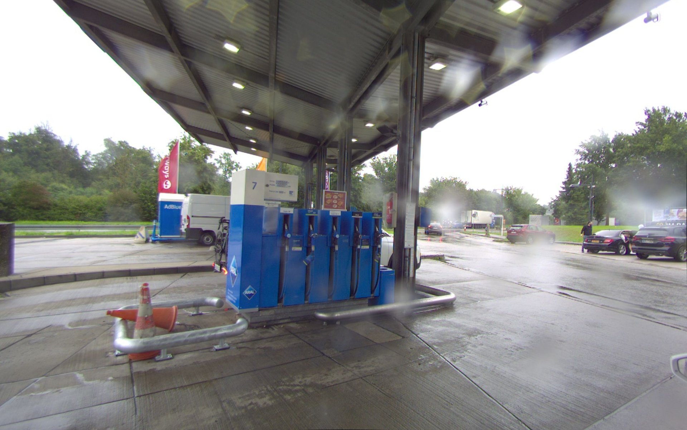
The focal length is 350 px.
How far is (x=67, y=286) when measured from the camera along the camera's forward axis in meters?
6.83

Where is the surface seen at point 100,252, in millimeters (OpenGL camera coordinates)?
(-8647, -1191, -12401)

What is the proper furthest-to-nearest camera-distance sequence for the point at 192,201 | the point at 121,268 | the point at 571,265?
1. the point at 192,201
2. the point at 571,265
3. the point at 121,268

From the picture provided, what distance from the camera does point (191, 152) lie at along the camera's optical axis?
4128 cm

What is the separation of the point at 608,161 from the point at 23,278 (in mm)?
64371

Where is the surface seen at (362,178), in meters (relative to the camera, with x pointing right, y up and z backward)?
(2.56, 5.87, -55.38)

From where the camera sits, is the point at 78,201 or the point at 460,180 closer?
the point at 78,201

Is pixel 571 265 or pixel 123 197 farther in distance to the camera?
pixel 123 197

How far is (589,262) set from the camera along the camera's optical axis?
2045cm

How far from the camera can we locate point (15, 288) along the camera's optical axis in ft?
22.2

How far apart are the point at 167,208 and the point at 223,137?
16.4 feet

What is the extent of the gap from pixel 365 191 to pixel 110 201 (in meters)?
36.5

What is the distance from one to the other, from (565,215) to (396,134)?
48.2 metres

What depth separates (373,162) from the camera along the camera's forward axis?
209 feet

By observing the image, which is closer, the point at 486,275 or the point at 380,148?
the point at 486,275

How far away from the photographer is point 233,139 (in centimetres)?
2097

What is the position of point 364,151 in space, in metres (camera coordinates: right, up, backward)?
(1.18, 4.16, -23.23)

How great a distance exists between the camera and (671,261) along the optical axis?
15088mm

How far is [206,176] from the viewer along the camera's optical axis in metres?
42.0

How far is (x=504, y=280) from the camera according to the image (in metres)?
8.56

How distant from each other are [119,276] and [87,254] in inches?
217

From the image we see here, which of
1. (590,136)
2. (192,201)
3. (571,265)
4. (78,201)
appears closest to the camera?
(571,265)

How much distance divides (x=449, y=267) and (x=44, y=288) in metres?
9.51
